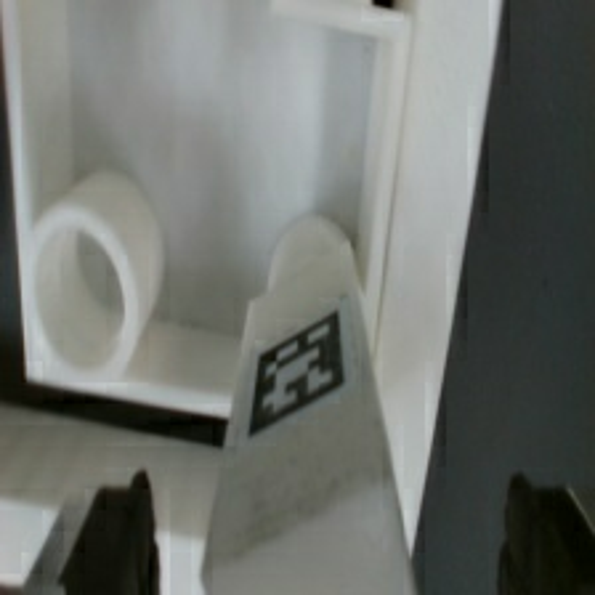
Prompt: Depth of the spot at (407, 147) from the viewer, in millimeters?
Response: 114mm

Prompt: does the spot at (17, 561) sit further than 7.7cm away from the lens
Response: Yes

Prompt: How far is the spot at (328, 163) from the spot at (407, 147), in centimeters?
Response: 3.3cm

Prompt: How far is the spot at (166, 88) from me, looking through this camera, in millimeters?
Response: 135mm

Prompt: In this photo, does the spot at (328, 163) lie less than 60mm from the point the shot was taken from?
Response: No

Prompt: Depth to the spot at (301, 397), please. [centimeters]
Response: 8.2cm

